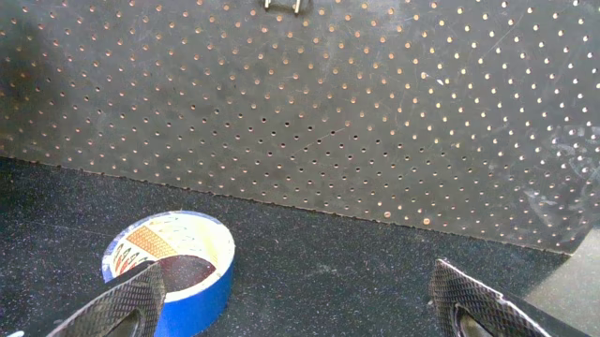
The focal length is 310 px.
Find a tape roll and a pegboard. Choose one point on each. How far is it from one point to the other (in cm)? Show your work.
Tape roll: pixel (182, 239), depth ≈ 25.8 cm
Pegboard: pixel (398, 112), depth ≈ 32.8 cm
Offset in the image plane ≈ 23.8 cm
Depth offset = 32.8 - 25.8 = 7.0 cm
Straight-line distance = √(offset in the image plane² + depth offset²) = √(23.8² + 7.0²) = 24.8 cm
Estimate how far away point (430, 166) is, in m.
0.350
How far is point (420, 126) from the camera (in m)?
0.333
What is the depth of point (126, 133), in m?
0.355
